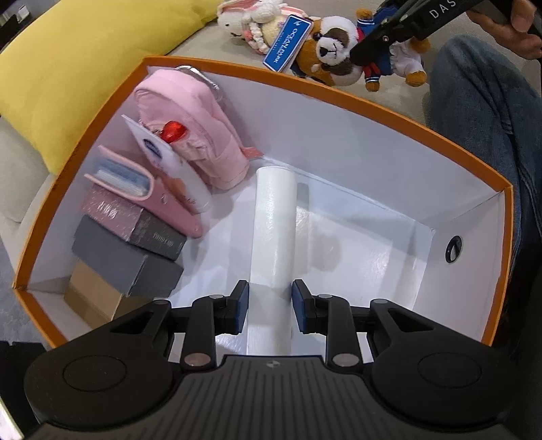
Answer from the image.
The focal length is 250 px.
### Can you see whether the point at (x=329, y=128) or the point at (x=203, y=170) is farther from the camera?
point at (x=203, y=170)

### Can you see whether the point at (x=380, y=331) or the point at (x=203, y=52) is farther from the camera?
point at (x=203, y=52)

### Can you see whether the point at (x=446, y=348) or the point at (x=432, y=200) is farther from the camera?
point at (x=432, y=200)

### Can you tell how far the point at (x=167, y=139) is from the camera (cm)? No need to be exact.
18

